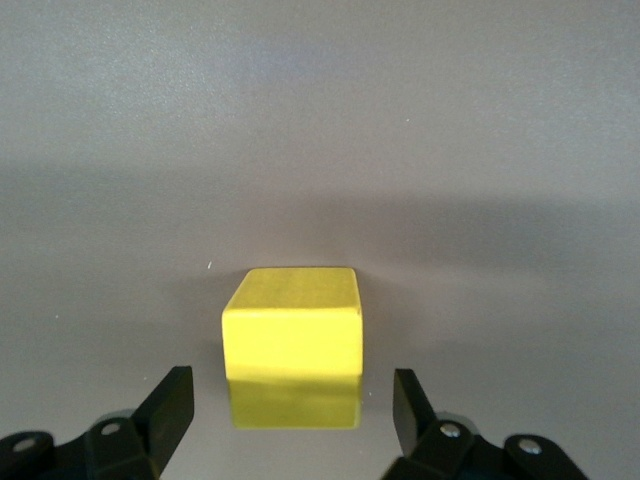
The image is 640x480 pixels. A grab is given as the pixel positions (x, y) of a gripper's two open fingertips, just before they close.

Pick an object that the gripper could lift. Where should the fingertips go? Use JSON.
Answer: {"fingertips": [[219, 334], [382, 334]]}

